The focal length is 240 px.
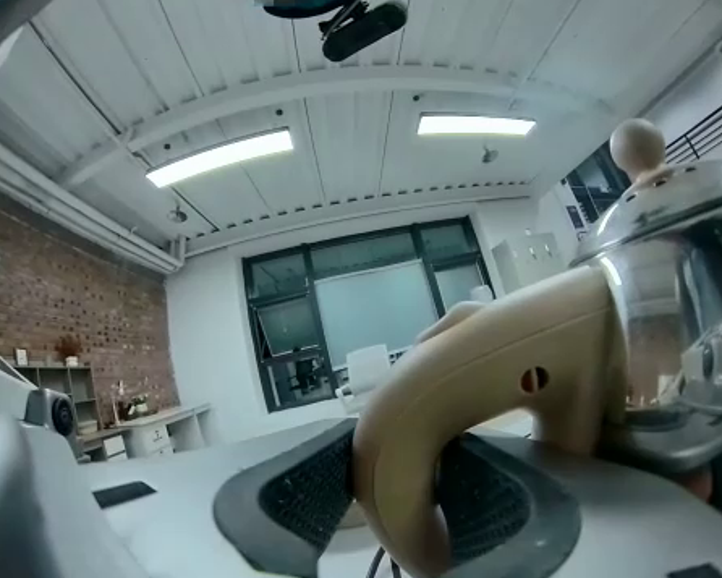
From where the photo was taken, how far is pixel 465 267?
3572mm

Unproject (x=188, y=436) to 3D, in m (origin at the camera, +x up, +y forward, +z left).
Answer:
(-1.567, 2.205, 1.946)

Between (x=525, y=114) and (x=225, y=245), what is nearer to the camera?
(x=525, y=114)

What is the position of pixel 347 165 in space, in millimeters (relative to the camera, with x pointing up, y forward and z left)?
(1389, 2644, 179)

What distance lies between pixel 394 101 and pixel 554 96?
1.54m

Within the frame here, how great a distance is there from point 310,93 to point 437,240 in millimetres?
2809

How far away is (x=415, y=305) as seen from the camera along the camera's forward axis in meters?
3.42

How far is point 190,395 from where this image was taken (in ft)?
9.12

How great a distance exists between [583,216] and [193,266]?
6.71 m

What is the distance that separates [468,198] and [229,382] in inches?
166.97

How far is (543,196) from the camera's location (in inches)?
132.84

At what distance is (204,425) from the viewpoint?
2691 millimetres

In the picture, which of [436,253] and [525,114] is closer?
[525,114]

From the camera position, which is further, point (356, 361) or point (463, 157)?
point (463, 157)

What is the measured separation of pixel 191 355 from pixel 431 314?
3329mm

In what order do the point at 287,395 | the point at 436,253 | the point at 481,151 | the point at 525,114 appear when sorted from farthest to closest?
the point at 436,253, the point at 287,395, the point at 481,151, the point at 525,114

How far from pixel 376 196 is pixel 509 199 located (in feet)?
7.37

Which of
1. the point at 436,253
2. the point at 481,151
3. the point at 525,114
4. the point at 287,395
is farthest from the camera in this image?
the point at 436,253

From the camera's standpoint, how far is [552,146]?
2551 millimetres

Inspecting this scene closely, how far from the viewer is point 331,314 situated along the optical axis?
3404 mm

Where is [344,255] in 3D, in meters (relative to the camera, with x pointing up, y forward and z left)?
(0.506, 3.644, 0.256)

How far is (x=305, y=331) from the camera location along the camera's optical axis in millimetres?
3367

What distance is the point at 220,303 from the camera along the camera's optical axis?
3.13m
